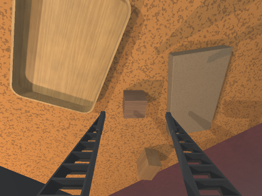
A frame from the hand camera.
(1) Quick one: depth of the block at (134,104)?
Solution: about 9.4 in
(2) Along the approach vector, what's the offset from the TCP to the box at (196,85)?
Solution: about 3.5 in
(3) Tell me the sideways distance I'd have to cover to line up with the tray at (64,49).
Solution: 4.4 in left
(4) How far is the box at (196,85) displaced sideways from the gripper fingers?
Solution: 4.7 in right
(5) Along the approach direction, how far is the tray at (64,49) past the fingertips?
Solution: about 3.4 in
